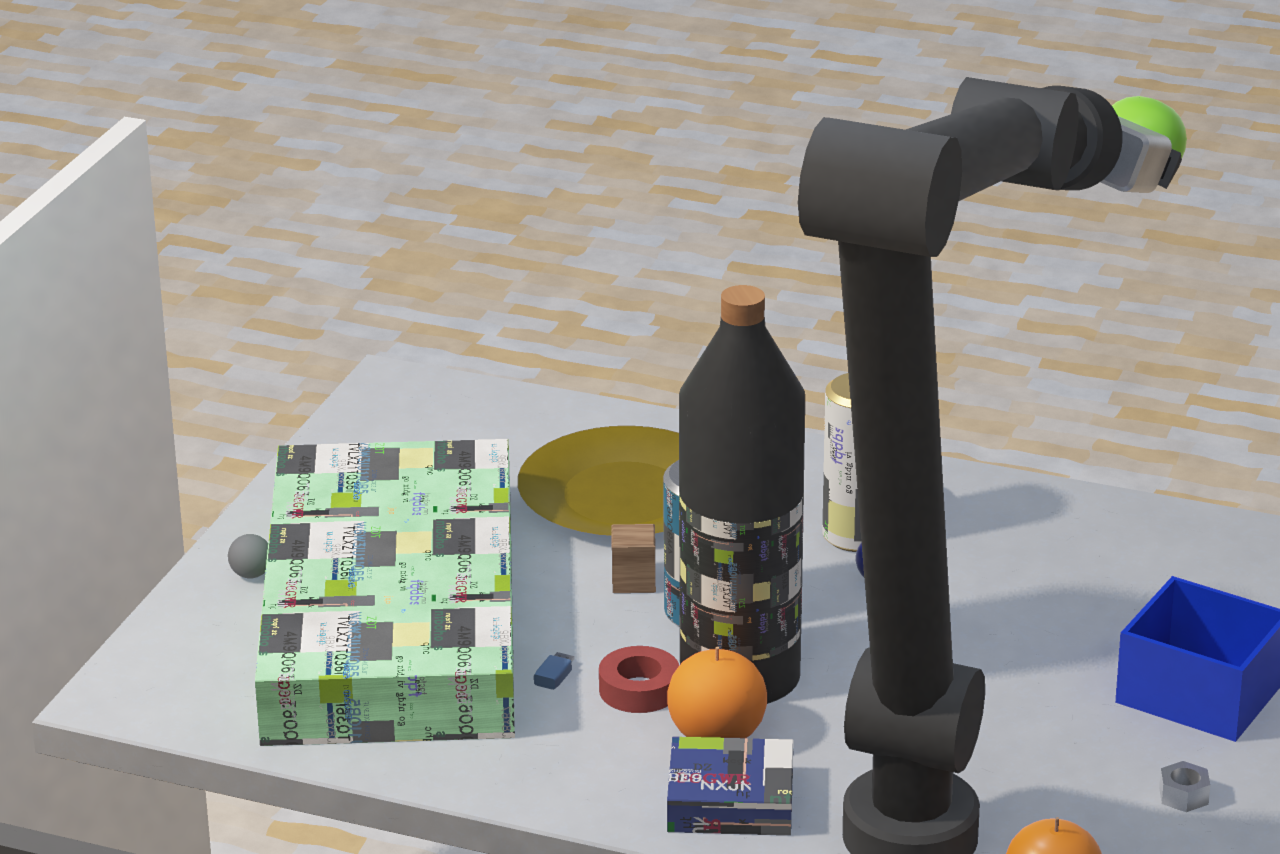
Query: The plug at (x=553, y=670) is how far from the camera? Measure in meters. Leave out the unit.
Result: 2.46
Query: The bottle at (x=742, y=497) is how far from the camera? Measure in meters. Leave out the unit.
Result: 2.35
Query: The box at (x=388, y=595) is how far from the camera? Measure in meters. Leave out the unit.
Result: 2.47
Query: The surface at (x=0, y=491) is how far from the camera? Measure in meters. Leave out the unit.
Result: 2.75
Query: The surface at (x=290, y=262) is how far from the camera? Measure in meters. Leave out the unit.
Result: 4.71
Query: The surface at (x=877, y=42) is how far from the camera? Measure in meters. Leave out the unit.
Result: 5.34
Query: how far is it the plug at (x=553, y=670) to the box at (x=388, y=595)
Measure in meters. Leave out the unit.
Result: 0.13
